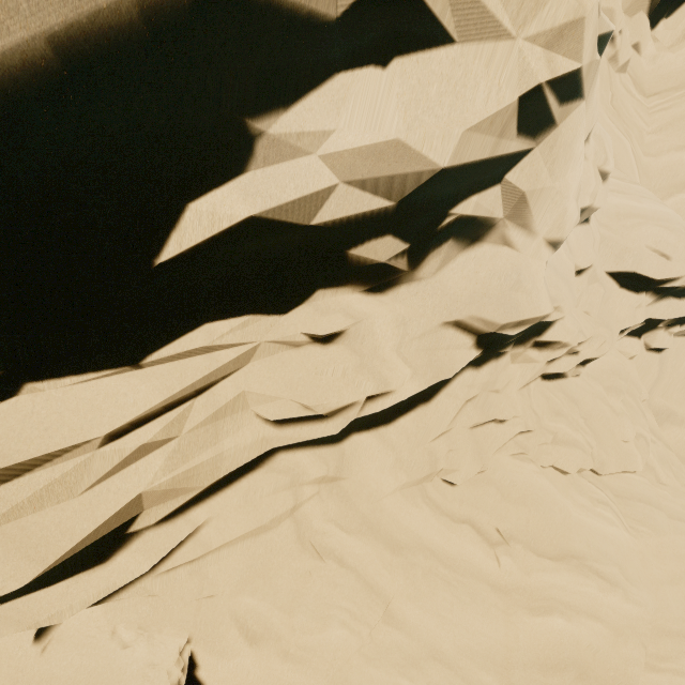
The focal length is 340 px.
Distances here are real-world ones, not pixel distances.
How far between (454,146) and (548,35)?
1516mm

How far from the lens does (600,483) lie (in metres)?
12.0

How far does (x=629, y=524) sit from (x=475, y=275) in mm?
12063

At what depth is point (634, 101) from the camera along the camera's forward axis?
43.0 ft

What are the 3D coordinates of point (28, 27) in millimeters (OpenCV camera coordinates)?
(-1613, -1619, 1759)

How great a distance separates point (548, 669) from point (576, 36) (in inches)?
516

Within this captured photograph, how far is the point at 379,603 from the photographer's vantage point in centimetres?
802

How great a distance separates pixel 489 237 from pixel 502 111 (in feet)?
6.96

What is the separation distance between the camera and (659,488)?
43.2ft

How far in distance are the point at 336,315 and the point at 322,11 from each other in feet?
11.1

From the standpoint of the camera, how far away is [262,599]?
23.6 ft

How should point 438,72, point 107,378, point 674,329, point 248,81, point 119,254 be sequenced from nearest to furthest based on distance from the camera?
point 248,81, point 119,254, point 438,72, point 107,378, point 674,329

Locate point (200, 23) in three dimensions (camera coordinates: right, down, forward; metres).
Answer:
(-0.93, -2.10, 2.25)

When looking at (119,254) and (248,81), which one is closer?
(248,81)

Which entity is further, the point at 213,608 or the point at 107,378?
the point at 213,608

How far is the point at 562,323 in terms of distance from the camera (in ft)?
28.8

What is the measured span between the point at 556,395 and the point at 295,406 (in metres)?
9.64

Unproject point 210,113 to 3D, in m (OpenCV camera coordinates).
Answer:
(-1.04, -1.79, 2.69)

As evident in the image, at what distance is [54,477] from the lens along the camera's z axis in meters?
3.99

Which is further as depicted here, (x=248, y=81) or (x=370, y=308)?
(x=370, y=308)

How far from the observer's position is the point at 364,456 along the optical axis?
8172 mm

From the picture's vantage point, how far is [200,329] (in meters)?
4.42

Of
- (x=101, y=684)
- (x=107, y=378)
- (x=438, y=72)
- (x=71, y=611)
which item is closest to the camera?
(x=438, y=72)
